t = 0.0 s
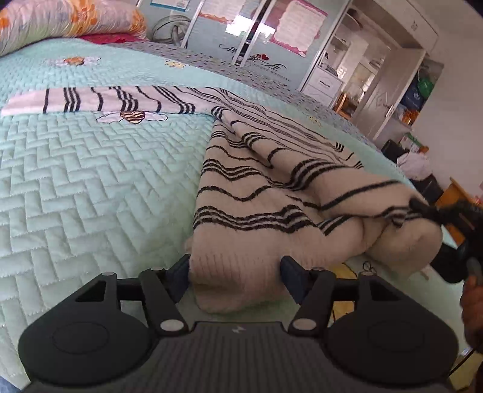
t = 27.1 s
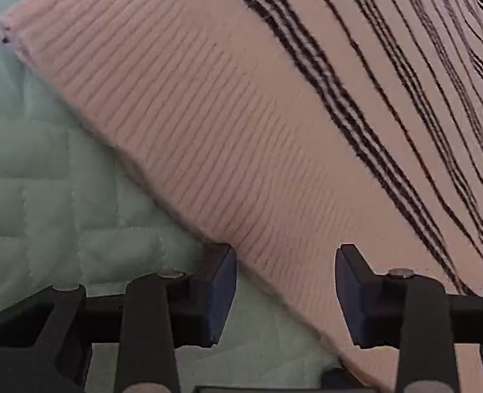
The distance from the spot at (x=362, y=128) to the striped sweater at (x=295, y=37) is 6 cm.
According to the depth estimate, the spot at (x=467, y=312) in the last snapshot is 9 cm from the camera.
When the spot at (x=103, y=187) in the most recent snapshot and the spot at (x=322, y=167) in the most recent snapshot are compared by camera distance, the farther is the spot at (x=322, y=167) in the most recent snapshot.
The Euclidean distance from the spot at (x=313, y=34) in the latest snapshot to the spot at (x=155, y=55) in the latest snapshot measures 10 cm.
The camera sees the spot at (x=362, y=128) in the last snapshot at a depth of 25 cm.
